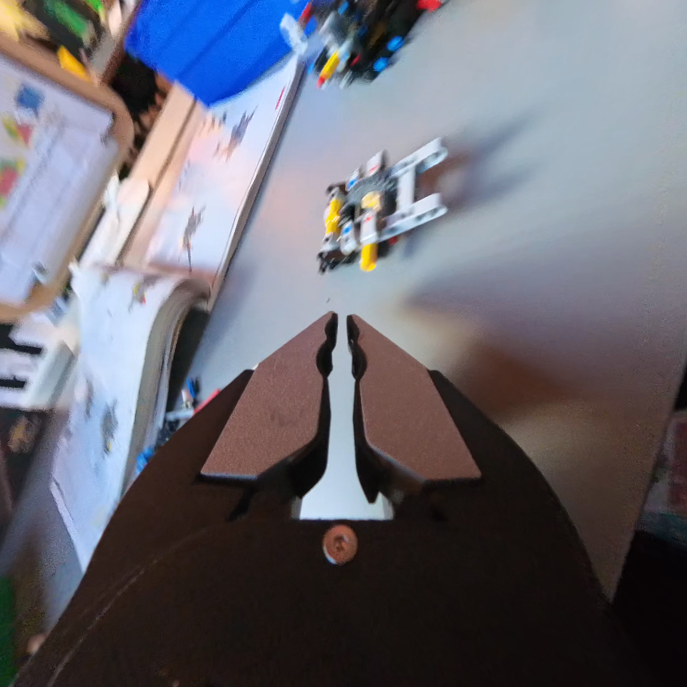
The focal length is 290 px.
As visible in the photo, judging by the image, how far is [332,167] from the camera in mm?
223

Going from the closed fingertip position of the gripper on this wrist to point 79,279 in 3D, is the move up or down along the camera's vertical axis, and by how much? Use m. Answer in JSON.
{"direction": "up", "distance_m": 0.099}

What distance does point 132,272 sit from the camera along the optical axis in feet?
0.919

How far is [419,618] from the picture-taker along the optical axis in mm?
42

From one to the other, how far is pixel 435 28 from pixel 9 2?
4.845 m

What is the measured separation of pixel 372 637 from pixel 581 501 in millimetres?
98

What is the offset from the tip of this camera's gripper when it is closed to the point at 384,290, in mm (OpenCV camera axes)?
(24, -16, 13)

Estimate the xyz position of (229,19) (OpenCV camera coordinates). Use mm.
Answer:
(-117, -331, 295)

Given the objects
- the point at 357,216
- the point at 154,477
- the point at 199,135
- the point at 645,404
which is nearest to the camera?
the point at 154,477

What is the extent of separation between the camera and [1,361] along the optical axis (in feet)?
5.187

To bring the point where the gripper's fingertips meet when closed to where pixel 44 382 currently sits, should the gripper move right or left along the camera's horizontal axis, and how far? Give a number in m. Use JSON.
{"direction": "left", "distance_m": 0.495}

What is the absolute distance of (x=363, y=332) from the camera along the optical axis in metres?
0.116

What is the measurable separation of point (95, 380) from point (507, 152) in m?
0.389

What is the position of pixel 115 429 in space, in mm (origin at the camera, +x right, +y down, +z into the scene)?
(-198, 75, 251)

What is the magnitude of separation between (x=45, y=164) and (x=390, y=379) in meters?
0.533

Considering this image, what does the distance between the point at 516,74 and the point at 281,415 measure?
214mm

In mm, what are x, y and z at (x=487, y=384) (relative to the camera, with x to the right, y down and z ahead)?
(62, 18, 124)

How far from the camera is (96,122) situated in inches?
15.12

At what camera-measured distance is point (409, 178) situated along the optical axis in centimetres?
14.8

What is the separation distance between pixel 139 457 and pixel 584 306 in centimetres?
31.6

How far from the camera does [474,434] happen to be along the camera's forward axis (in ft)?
0.244

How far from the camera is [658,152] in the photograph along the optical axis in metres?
0.113

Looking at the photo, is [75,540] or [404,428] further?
[75,540]

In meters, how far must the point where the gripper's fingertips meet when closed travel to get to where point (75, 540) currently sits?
0.347

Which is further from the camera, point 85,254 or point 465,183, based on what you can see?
point 85,254

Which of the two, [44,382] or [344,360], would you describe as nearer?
[344,360]

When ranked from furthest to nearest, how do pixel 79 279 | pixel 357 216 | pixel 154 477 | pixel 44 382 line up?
pixel 79 279 → pixel 44 382 → pixel 357 216 → pixel 154 477
